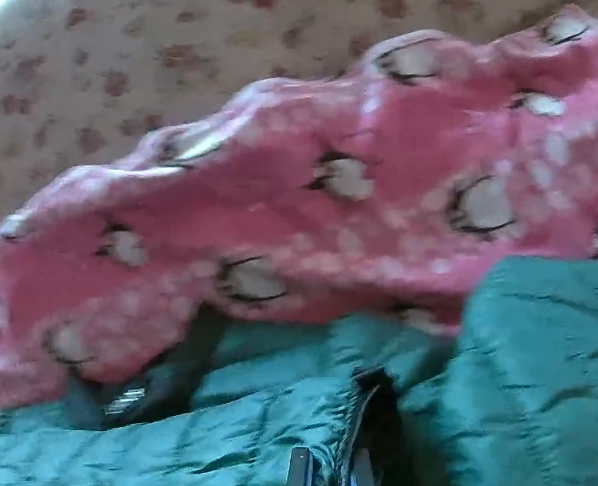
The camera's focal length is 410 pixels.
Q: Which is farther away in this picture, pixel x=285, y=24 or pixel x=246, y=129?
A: Pixel x=285, y=24.
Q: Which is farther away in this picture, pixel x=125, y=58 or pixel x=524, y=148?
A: Pixel x=125, y=58.
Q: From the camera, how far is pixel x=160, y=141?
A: About 313 mm.
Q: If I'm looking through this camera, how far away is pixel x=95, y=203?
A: About 313 mm.
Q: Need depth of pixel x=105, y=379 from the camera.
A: About 335 mm.
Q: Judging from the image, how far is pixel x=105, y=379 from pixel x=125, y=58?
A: About 299 mm.
